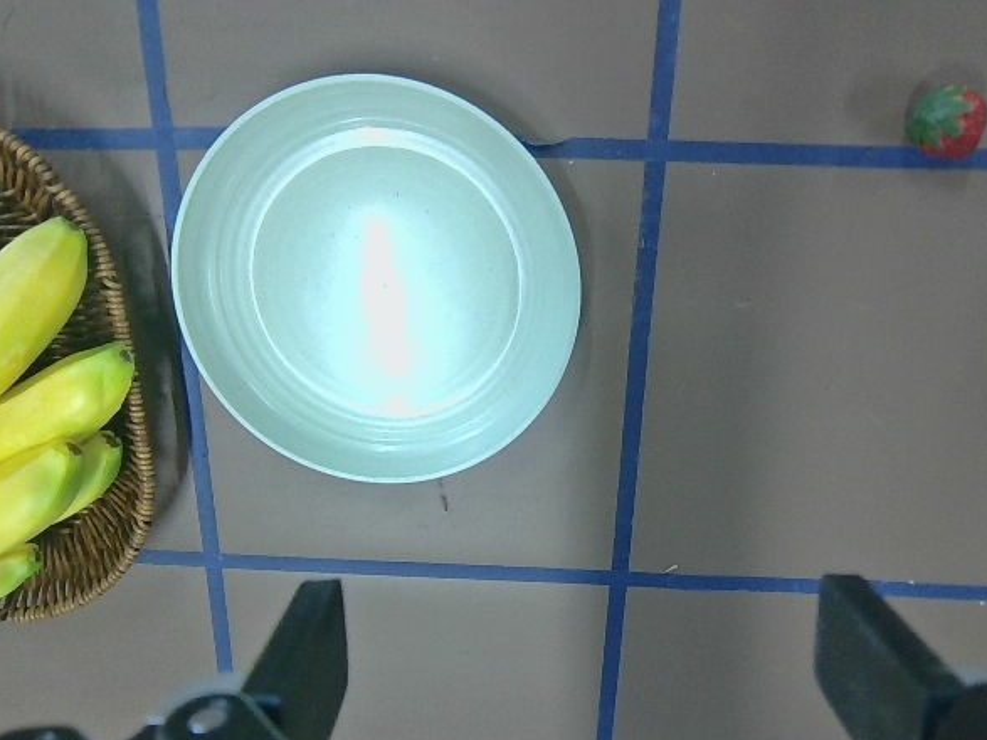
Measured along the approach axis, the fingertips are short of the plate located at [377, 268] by 24.7cm.
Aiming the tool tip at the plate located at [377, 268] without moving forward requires 8.9cm to the left and 5.5cm up.
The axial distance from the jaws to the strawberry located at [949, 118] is 21.1cm.
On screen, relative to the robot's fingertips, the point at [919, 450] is higher.
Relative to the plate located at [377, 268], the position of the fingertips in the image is lower.
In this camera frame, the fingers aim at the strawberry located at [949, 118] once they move up.
